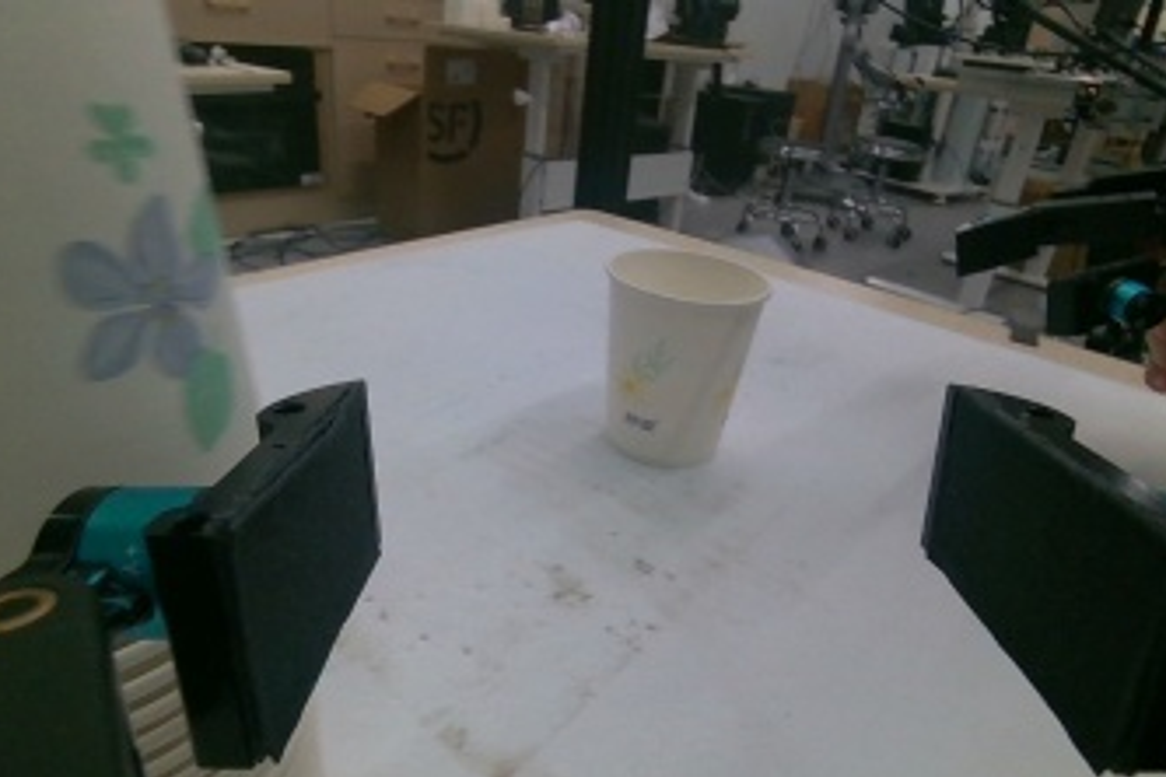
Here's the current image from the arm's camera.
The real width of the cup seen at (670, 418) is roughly 5.5 cm.
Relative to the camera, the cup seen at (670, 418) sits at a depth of 32.2 cm.
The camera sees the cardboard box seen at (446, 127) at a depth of 250.5 cm.
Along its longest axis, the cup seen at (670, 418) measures 9.8 cm.
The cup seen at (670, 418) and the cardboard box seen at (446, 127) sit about 243.7 cm from each other.
